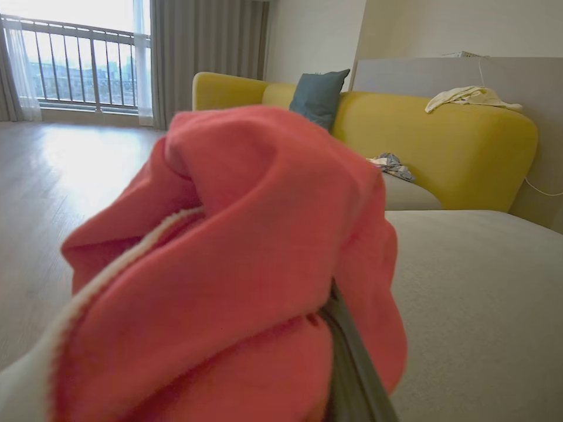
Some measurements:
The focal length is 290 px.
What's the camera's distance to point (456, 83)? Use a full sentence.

Point (456, 83) is at a depth of 1.31 meters.

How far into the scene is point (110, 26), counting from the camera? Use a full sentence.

The picture puts point (110, 26) at a depth of 2.93 meters.

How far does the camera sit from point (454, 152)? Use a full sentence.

The distance between the lens and point (454, 152) is 1.04 meters.

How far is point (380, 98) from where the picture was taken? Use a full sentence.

Measured from the camera, point (380, 98) is 1.43 meters away.

